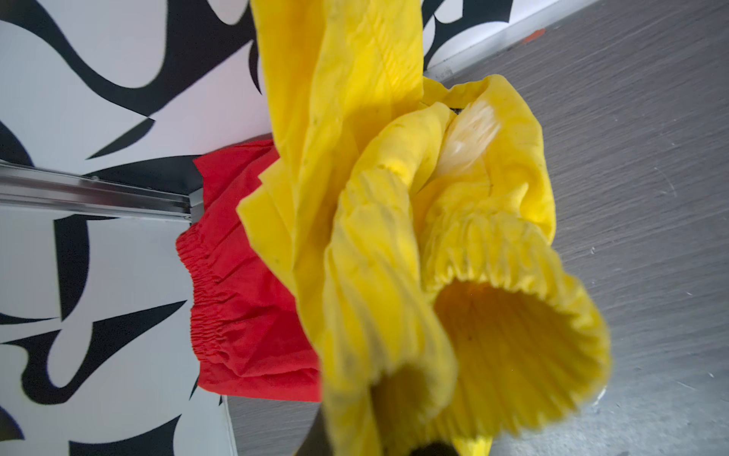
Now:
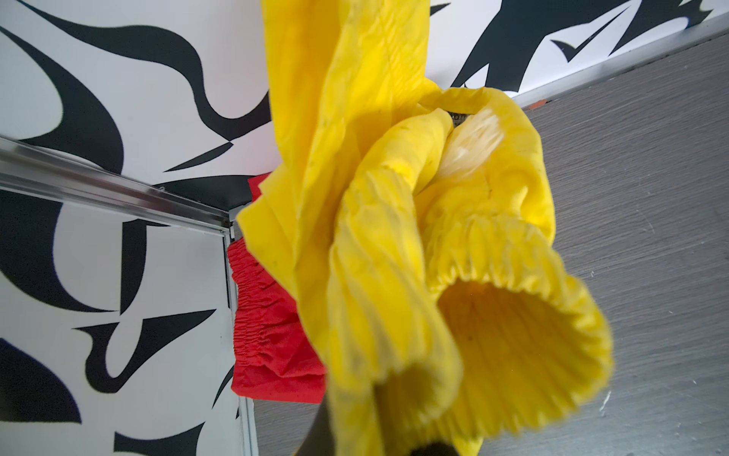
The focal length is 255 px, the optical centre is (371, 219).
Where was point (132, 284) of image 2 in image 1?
[74, 287]
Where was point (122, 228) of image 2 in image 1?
[54, 227]
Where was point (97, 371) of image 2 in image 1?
[39, 384]
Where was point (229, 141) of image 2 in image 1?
[148, 117]
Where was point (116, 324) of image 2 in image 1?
[57, 332]
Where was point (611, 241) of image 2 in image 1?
[618, 209]
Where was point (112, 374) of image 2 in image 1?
[58, 384]
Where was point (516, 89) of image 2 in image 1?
[506, 18]
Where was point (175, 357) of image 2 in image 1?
[139, 355]
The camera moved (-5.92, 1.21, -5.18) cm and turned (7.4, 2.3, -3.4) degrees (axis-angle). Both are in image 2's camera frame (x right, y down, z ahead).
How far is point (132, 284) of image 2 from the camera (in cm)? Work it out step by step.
Same point in image 1: (74, 287)
Lens distortion: small
Without the rotation = (74, 287) rotated by (-7.4, -2.3, 3.4) degrees = (30, 308)
Disparity in x = 30 - 132 = -102 px
Pixels from centre = 30 - 371 = -341 px
Depth = (focal length * move right - pixels from centre * move ahead) / disparity = (255 * (-5.92) - (-341) * (-5.18)) / (-102) = (-1509.6 - 1766.38) / (-102) = -3275.98 / (-102) = 32.1 cm
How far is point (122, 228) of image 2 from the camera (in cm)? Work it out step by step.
Same point in image 1: (54, 227)
Lens distortion: small
Without the rotation = (54, 227) rotated by (-7.4, -2.3, 3.4) degrees = (23, 241)
Disparity in x = 23 - 122 = -99 px
Pixels from centre = 23 - 371 = -348 px
Depth = (focal length * move right - pixels from centre * move ahead) / disparity = (255 * (-5.92) - (-348) * (-5.18)) / (-99) = (-1509.6 - 1802.64) / (-99) = -3312.24 / (-99) = 33.5 cm
